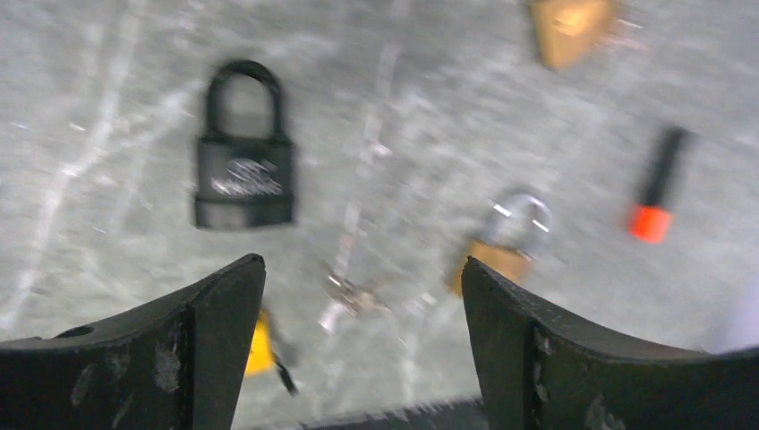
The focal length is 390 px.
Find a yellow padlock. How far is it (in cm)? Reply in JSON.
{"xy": [509, 260], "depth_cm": 31.9}
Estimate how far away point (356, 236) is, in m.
0.276
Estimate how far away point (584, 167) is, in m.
0.323
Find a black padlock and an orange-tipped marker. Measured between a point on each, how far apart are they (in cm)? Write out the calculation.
Black padlock: pixel (246, 165), depth: about 20.2 cm
Orange-tipped marker: pixel (652, 217), depth: about 36.2 cm
Gap across the image: about 32.9 cm
Depth gap = 36.2 - 20.2 = 16.0 cm
Distance = sqrt(gap across the image^2 + depth gap^2) = sqrt(32.9^2 + 16.0^2) = 36.6 cm
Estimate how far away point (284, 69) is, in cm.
21.2
